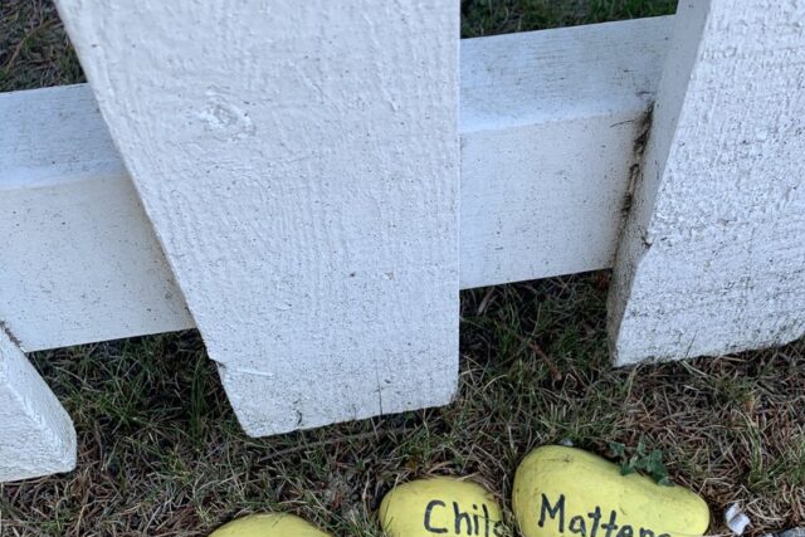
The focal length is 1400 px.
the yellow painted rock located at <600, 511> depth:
70 cm
